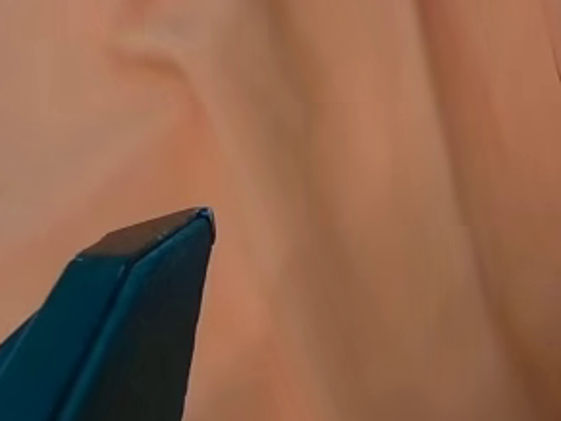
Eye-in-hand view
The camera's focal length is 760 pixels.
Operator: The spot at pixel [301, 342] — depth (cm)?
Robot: 14.3 centimeters.
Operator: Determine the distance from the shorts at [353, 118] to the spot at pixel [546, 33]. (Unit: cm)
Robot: 4.8 centimeters.
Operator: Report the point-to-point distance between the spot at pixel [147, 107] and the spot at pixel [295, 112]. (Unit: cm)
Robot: 3.5 centimeters.
